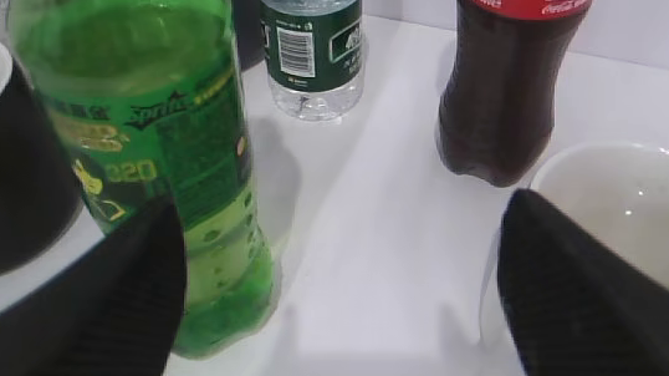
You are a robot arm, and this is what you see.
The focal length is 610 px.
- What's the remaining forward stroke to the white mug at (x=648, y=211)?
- 3.6 inches
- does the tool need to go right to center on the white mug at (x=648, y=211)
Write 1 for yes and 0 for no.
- 1
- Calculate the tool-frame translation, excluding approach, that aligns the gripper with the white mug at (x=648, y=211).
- 4.5 inches right, 2.2 inches down
